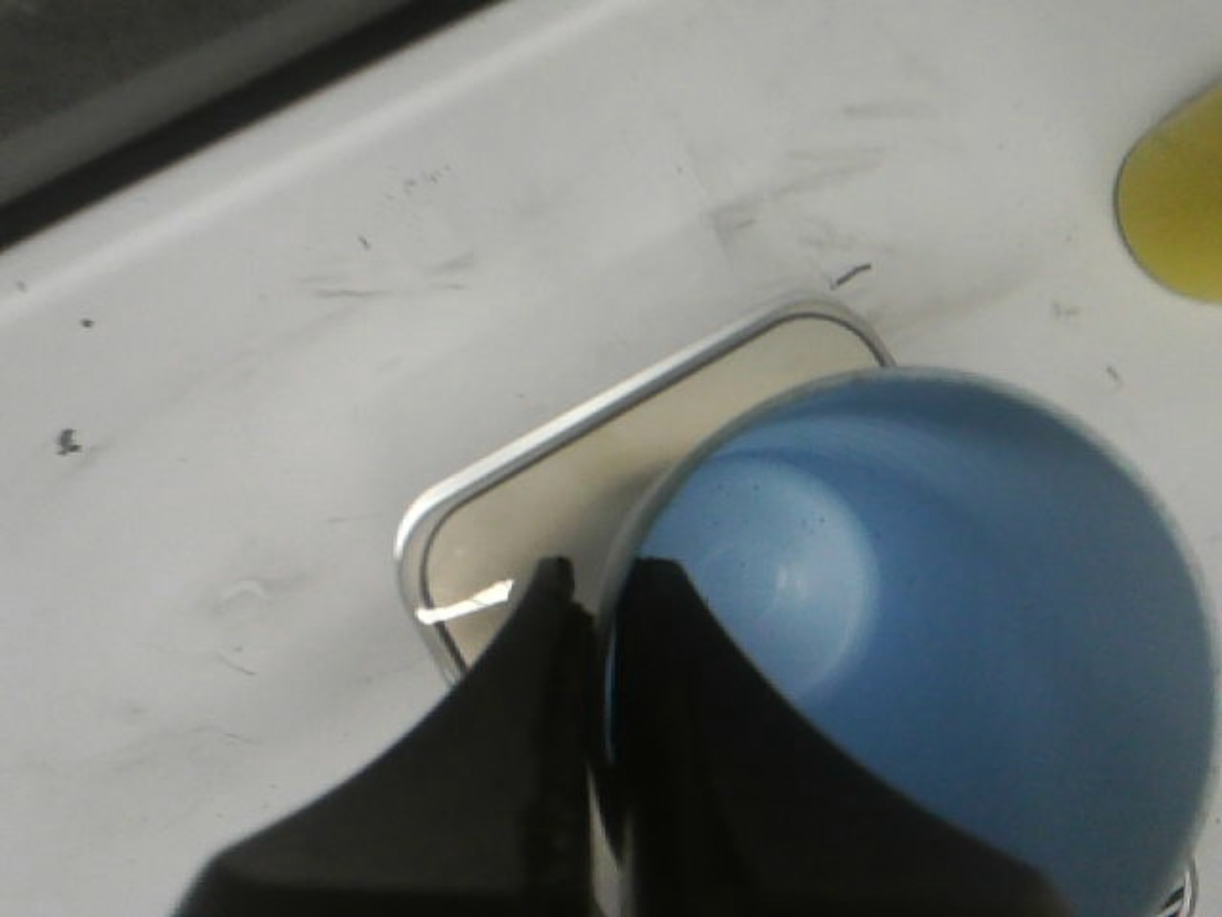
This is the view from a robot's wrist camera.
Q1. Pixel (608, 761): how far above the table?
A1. about 170 mm

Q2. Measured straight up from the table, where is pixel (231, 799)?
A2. about 0 mm

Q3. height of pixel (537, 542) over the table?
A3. about 40 mm

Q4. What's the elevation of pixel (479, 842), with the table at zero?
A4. about 212 mm

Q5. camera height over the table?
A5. about 277 mm

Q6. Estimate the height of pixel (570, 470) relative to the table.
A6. about 42 mm

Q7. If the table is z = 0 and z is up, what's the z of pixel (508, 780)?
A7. about 202 mm

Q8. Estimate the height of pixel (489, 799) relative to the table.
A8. about 205 mm

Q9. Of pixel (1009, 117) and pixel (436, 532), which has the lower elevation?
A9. pixel (1009, 117)

